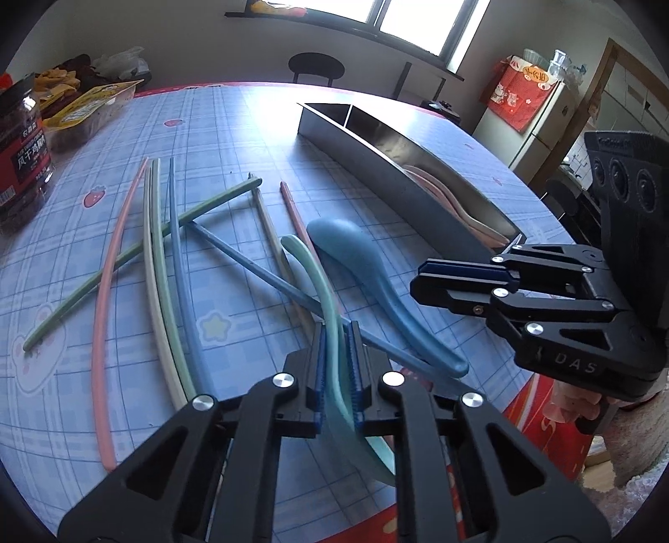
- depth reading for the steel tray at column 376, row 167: 0.22 m
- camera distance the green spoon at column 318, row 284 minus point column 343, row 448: 0.03 m
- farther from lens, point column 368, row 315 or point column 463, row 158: Point column 463, row 158
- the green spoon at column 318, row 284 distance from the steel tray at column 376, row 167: 0.15 m
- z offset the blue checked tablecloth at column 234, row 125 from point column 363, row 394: 0.19 m
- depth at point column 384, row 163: 0.21 m
